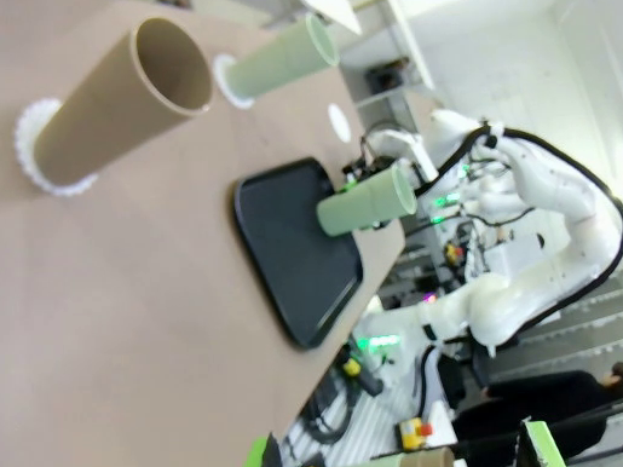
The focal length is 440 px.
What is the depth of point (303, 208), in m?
0.740
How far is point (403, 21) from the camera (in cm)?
332.2
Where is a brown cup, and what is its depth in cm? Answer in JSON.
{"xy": [136, 80], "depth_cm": 23.3}
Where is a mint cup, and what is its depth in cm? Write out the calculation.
Position in the image: (382, 197)
Endpoints: (323, 229), (409, 186)
Apparent span = sqrt((409 - 323)**2 + (229 - 186)**2) = 96 px
True span ~ 17.4 cm
Distance = focal length * true span / apparent span = 440 * 17.4 / 96 = 79.7 cm
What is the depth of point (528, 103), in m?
4.877
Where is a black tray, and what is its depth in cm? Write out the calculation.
Position in the image: (310, 270)
Endpoints: (270, 171), (332, 323)
Apparent span = sqrt((332 - 270)**2 + (323 - 171)**2) = 164 px
True span ~ 26.3 cm
Distance = focal length * true span / apparent span = 440 * 26.3 / 164 = 70.6 cm
